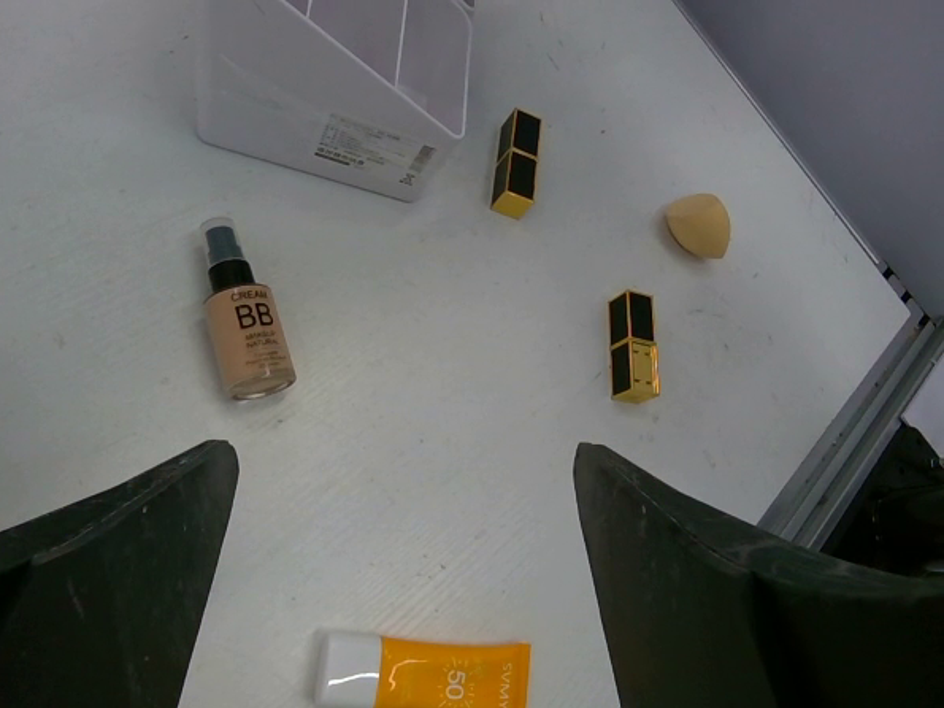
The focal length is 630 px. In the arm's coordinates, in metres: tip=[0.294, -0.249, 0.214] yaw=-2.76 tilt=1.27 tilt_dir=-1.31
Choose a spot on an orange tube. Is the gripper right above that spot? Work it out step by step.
Orange tube: at (424, 680)
Going straight down, the gripper lands at: (273, 543)
Error right in the picture ≈ 0.077 m
Error up in the picture ≈ -0.064 m
Picture right, in the arm's axes = (cos(yaw), sin(yaw)) = (cos(-2.76), sin(-2.76)) = (-0.928, -0.372)
Picture up, in the arm's axes = (-sin(yaw), cos(yaw)) = (0.372, -0.928)
Move = error right × picture right + error up × picture up = 0.077 × (-0.928, -0.372) + (-0.064) × (0.372, -0.928) = (-0.095, 0.031) m
Goal = tip + move = (0.294, -0.249) + (-0.095, 0.031) = (0.199, -0.218) m
Distance to move = √((-0.095)² + 0.031²) = 0.100 m
Lined up (within 0.02 m)? 0.100 ≥ 0.02, so no
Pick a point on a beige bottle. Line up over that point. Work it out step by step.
Beige bottle: at (246, 326)
Going straight down, the gripper lands at: (273, 543)
Error right in the picture ≈ -0.029 m
Error up in the picture ≈ 0.100 m
Picture right, in the arm's axes = (cos(yaw), sin(yaw)) = (cos(-2.76), sin(-2.76)) = (-0.928, -0.372)
Picture up, in the arm's axes = (-sin(yaw), cos(yaw)) = (0.372, -0.928)
Move = error right × picture right + error up × picture up = -0.029 × (-0.928, -0.372) + 0.100 × (0.372, -0.928) = (0.064, -0.082) m
Goal = tip + move = (0.294, -0.249) + (0.064, -0.082) = (0.358, -0.331) m
Distance to move = √(0.064² + (-0.082)²) = 0.104 m
Lined up before the move (within 0.02 m)? 0.104 ≥ 0.02, so no
